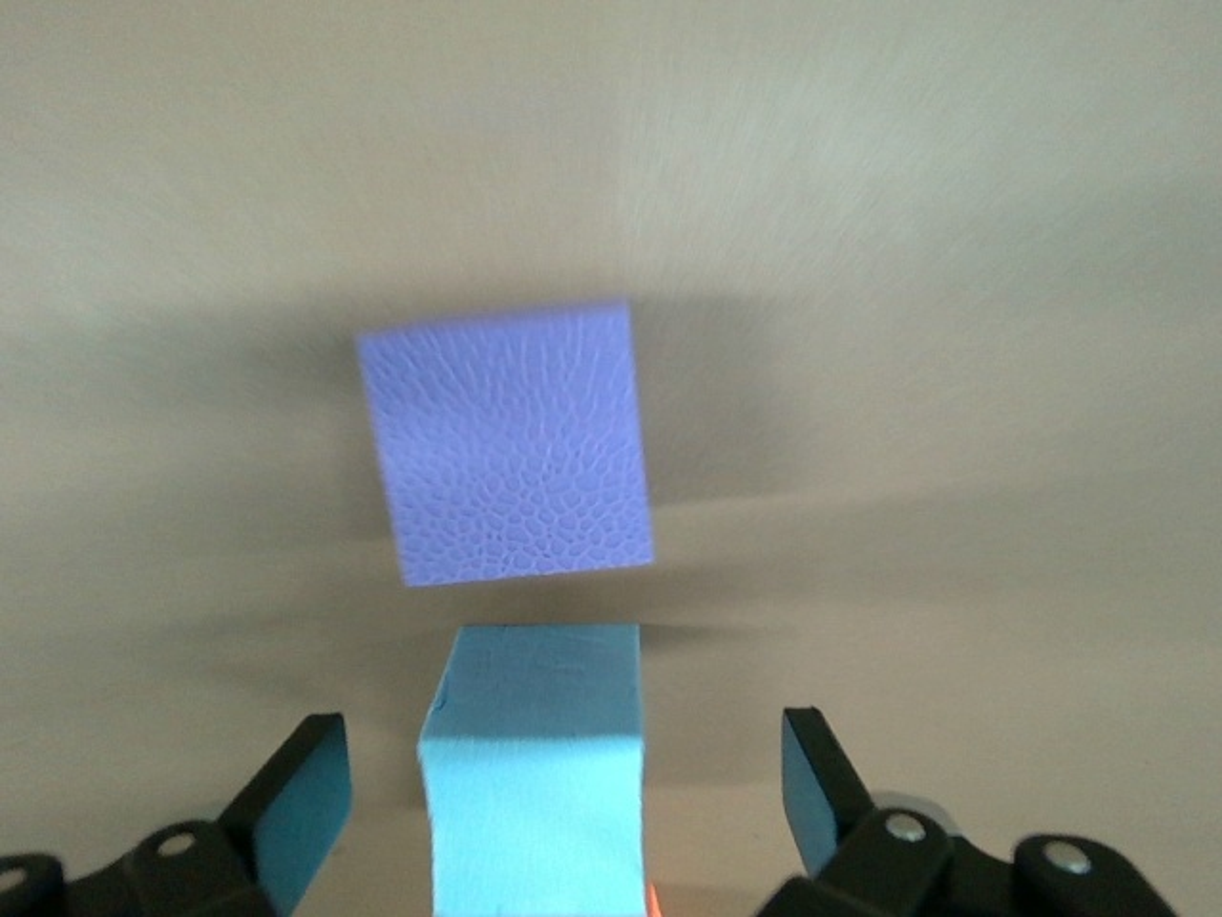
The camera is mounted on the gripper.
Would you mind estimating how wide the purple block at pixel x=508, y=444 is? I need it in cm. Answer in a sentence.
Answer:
The width across the purple block at pixel x=508, y=444 works out to 6 centimeters.
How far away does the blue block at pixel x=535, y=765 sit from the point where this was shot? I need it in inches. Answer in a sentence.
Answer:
Measured from the camera, the blue block at pixel x=535, y=765 is 7 inches away.
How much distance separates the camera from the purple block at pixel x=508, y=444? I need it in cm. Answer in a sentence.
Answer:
From where the picture was taken, the purple block at pixel x=508, y=444 is about 16 centimeters away.
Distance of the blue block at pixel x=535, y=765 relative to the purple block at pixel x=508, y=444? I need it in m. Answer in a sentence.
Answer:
A straight line from the purple block at pixel x=508, y=444 to the blue block at pixel x=535, y=765 would be 0.08 meters long.
